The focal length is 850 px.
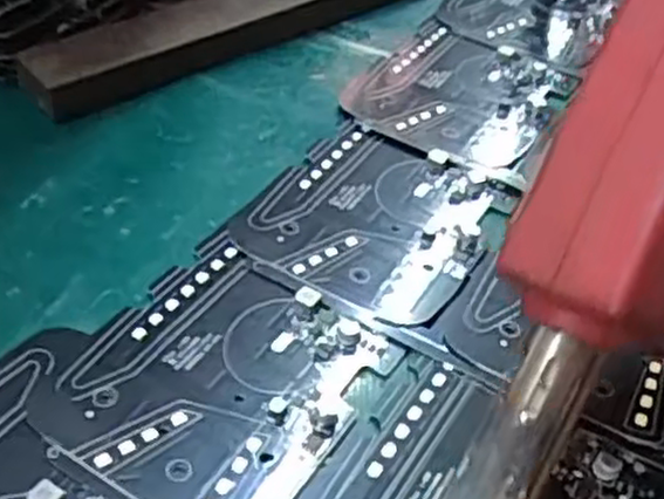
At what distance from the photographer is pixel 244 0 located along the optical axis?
1.220 feet

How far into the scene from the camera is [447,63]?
377 mm

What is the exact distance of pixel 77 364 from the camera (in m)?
0.237

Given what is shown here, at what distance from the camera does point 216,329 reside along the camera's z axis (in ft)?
0.827

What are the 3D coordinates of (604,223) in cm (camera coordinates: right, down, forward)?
(4.6, -0.4, 14.7)

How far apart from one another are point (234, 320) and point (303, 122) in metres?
0.110

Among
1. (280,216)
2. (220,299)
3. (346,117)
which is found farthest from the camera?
(346,117)

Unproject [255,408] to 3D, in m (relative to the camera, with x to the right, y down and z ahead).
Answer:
(-0.021, 0.044, 0.233)

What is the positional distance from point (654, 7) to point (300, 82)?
21.3 centimetres

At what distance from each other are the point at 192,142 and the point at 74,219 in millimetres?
57

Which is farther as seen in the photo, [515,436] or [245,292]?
[245,292]

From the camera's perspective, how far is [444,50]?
0.385 m

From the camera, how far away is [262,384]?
23.9 cm

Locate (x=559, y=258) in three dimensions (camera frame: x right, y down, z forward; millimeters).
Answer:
(39, 2, 150)

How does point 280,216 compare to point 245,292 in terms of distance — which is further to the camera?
point 280,216

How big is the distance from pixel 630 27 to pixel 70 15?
0.833 ft

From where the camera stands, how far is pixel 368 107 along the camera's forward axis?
0.343 metres

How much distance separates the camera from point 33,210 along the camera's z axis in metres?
0.285

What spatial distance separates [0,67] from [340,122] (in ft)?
0.446

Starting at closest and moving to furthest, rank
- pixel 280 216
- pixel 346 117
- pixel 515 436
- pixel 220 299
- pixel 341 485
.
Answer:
pixel 515 436, pixel 341 485, pixel 220 299, pixel 280 216, pixel 346 117

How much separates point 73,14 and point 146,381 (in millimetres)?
183

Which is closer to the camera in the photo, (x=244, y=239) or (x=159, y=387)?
(x=159, y=387)

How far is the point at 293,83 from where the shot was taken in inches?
14.01
